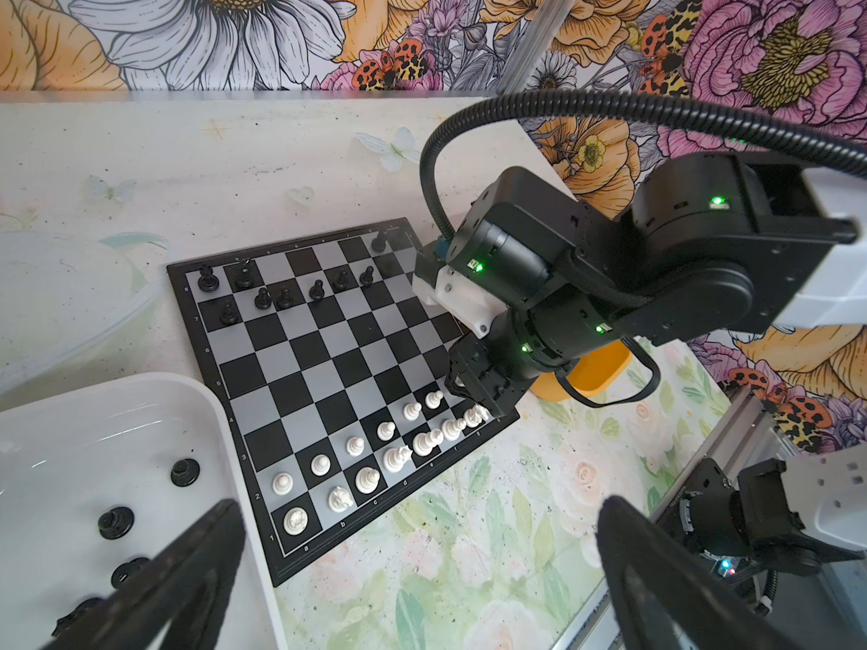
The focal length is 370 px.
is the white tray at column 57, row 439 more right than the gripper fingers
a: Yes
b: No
b
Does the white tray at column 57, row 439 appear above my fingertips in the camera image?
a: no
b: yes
b
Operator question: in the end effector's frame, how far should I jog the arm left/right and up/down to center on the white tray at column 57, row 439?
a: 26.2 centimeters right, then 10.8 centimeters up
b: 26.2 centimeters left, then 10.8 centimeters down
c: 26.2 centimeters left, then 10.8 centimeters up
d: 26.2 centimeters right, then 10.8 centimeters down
b
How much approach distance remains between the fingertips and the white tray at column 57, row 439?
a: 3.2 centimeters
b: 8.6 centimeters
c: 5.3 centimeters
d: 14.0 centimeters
d
